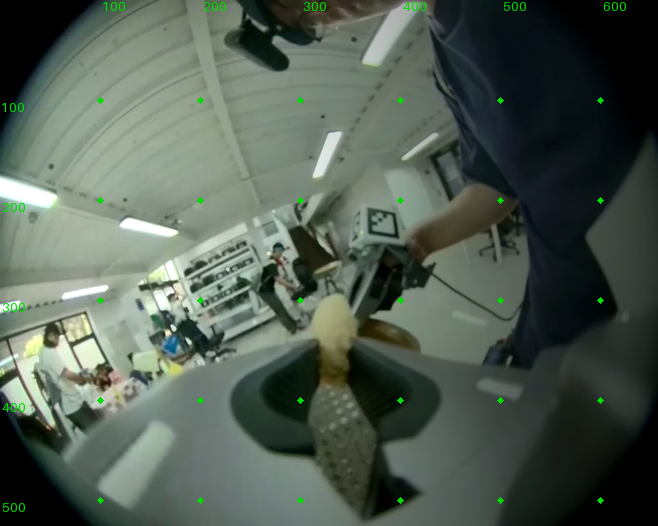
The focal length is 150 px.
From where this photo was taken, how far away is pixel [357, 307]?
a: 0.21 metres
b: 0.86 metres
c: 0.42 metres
a: 0.21 metres
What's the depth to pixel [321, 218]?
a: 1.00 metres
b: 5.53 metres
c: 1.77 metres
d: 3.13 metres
b: 5.53 metres
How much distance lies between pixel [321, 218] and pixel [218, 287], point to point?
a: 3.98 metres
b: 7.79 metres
a: 3.98 metres
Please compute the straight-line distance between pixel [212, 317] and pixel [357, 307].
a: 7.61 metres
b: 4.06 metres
b: 4.06 metres
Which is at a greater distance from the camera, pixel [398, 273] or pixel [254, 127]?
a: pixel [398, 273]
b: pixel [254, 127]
b: pixel [254, 127]
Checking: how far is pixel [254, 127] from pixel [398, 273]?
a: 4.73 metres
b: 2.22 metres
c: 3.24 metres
b: 2.22 metres
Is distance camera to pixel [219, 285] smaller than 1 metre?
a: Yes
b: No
b: No
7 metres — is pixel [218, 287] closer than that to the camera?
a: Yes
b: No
a: Yes
